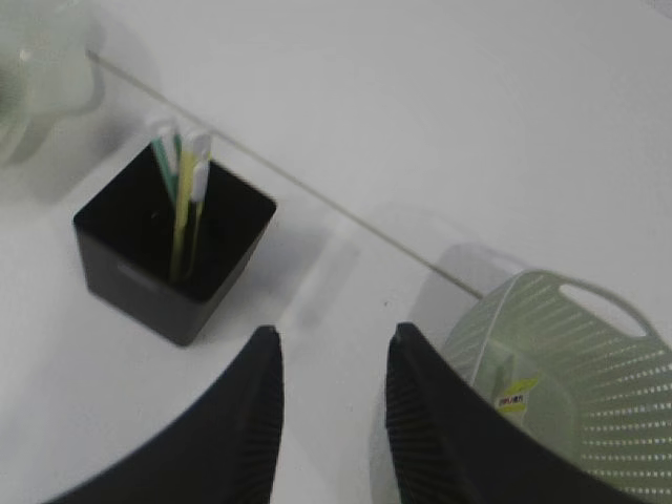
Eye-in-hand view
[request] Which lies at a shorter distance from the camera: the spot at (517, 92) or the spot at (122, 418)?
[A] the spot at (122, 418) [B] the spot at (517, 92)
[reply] A
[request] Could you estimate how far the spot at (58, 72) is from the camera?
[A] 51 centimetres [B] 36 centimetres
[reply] B
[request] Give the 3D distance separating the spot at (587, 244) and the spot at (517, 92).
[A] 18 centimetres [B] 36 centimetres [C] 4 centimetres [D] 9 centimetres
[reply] A
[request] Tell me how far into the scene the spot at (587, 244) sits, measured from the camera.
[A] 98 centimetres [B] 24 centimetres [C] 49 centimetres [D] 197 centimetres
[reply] C
